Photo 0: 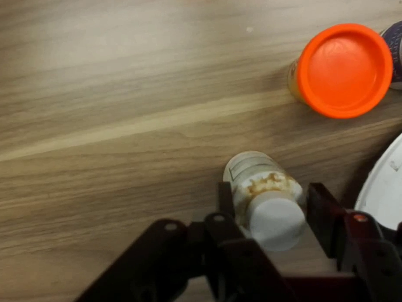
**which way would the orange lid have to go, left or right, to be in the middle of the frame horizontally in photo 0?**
Left.

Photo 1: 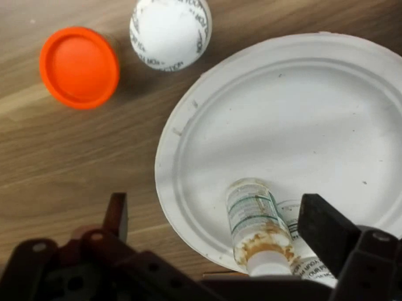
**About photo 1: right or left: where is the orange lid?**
Left.

